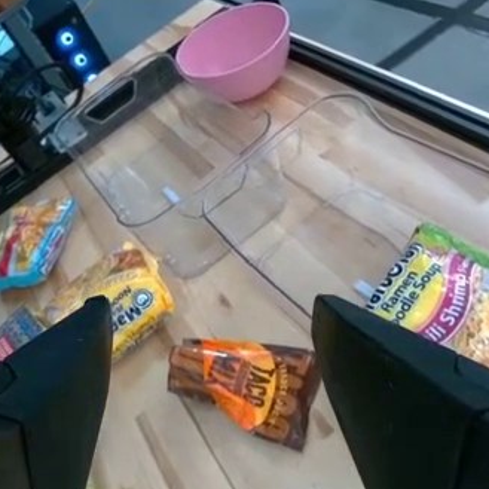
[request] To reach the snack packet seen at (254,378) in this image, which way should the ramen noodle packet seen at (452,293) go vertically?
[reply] Down
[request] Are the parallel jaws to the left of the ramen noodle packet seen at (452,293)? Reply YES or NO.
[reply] YES
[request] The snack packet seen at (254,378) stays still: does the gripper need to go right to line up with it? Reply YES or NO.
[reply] YES
